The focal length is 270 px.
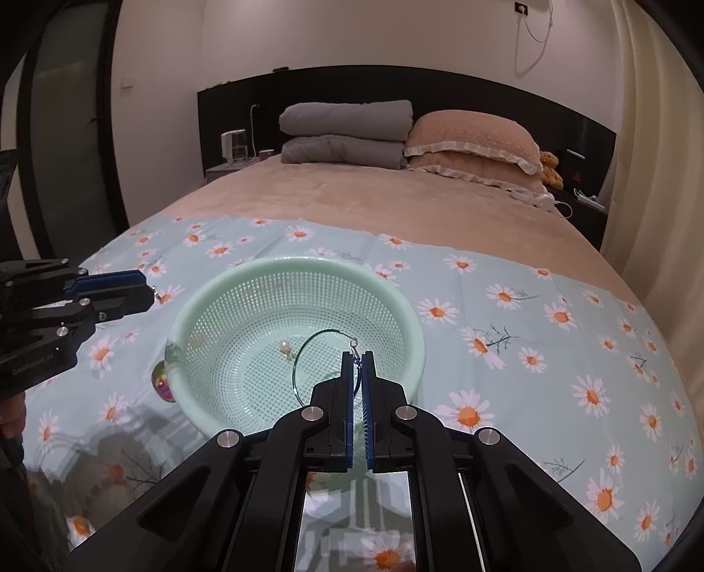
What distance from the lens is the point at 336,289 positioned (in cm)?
28.8

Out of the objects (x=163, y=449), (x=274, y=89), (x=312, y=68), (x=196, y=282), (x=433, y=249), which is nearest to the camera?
(x=163, y=449)

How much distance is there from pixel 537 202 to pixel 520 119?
709mm

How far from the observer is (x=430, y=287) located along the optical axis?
37.9 centimetres

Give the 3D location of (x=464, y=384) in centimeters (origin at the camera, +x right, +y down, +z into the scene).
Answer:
(11.5, 9.2, 24.7)

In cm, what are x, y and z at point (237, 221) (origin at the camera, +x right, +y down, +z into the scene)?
(-26.2, -16.7, 57.2)

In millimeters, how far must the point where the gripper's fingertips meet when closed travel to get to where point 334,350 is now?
156

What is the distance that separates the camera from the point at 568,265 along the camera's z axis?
1.534 feet

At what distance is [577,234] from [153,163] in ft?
7.83

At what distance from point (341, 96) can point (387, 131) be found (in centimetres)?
55.2

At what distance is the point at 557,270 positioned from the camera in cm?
44.4

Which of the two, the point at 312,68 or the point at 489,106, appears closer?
the point at 489,106

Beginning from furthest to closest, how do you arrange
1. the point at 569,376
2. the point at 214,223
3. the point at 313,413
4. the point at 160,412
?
the point at 214,223, the point at 569,376, the point at 160,412, the point at 313,413

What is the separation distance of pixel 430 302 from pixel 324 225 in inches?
11.50

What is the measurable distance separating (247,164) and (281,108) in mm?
457

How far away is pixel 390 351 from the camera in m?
0.24

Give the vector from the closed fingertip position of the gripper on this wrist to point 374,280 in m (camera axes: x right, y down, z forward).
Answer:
(0.021, -0.048, 0.130)

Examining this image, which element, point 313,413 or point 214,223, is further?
point 214,223

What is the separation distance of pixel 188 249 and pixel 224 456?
512 mm

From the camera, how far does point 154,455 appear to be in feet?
0.54

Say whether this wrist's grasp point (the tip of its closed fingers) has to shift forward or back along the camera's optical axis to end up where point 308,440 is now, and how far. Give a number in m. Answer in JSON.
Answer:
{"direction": "back", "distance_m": 0.059}

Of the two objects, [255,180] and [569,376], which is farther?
[255,180]

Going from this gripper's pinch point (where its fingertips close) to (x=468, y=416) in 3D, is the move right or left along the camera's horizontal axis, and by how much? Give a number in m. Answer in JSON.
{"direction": "right", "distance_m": 0.109}

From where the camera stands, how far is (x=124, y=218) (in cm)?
125.0

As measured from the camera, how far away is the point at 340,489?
0.555ft

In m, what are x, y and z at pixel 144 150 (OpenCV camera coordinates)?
(-1.407, -0.973, 1.242)

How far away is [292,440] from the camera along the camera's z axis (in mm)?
66
